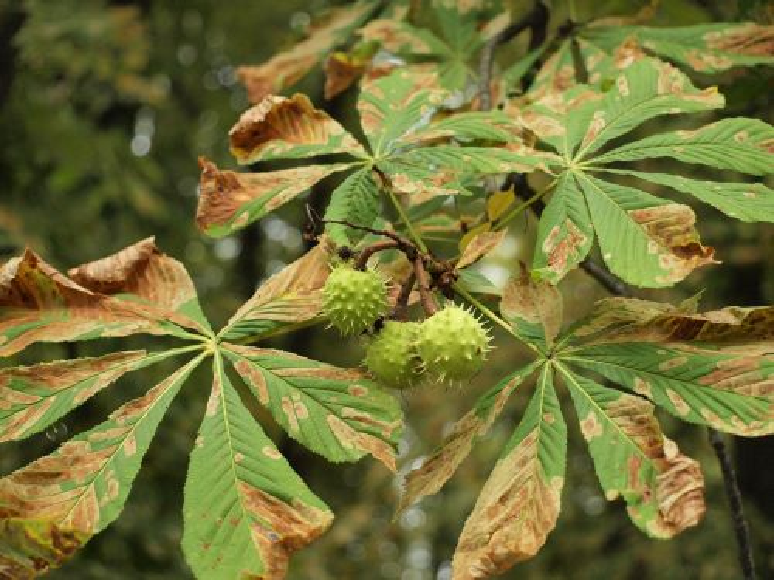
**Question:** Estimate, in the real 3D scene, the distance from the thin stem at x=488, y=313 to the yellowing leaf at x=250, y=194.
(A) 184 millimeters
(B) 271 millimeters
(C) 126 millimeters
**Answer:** (A) 184 millimeters

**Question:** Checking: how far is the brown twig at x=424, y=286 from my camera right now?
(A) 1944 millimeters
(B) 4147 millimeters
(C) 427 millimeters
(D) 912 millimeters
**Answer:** (D) 912 millimeters

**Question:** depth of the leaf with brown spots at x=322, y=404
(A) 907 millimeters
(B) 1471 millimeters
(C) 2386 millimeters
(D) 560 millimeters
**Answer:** (A) 907 millimeters

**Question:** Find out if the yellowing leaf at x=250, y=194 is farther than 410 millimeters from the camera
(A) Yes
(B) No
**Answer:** (A) Yes

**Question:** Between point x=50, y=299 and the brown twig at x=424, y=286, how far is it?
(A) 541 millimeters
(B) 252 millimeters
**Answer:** (B) 252 millimeters

